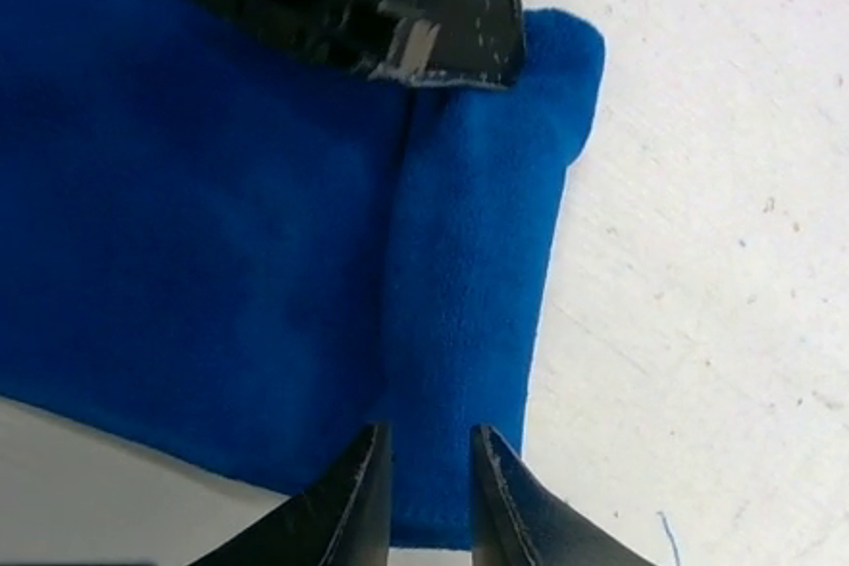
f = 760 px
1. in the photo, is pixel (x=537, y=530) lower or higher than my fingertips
lower
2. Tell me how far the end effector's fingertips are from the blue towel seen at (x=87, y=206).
~12.0 cm
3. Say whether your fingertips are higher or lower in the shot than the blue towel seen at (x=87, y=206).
lower
